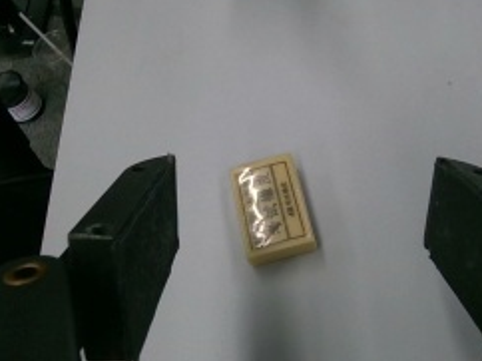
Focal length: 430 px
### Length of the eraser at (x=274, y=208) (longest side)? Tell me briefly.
About 3.3 centimetres, I think.

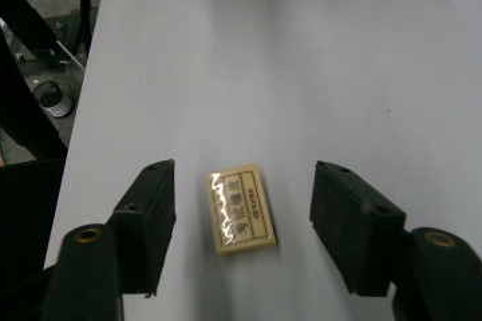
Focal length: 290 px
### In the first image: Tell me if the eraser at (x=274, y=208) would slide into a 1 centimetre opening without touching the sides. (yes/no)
No

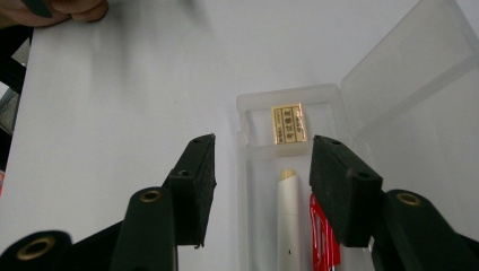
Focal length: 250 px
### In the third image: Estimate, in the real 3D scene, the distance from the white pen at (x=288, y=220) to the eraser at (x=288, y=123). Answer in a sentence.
My estimate is 6.3 centimetres.

